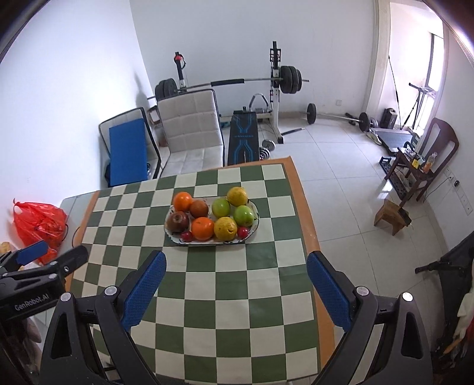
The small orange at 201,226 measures 6 centimeters across.
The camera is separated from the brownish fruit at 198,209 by 49 centimeters.
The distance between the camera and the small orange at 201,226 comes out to 45 centimeters.
